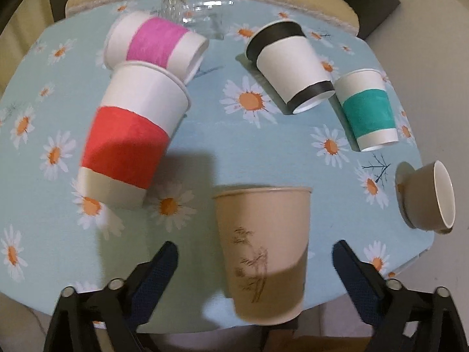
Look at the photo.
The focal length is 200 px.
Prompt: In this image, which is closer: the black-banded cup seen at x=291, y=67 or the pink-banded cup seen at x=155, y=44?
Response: the pink-banded cup

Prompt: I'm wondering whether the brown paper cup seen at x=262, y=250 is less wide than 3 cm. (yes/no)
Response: no

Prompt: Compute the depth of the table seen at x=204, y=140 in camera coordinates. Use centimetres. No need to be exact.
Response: 17 cm

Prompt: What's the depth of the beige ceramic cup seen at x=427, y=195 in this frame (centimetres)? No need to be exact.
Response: 19 cm

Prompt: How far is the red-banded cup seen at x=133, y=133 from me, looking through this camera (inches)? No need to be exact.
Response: 4 in

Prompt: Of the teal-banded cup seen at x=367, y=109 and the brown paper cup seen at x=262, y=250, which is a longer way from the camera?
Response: the teal-banded cup

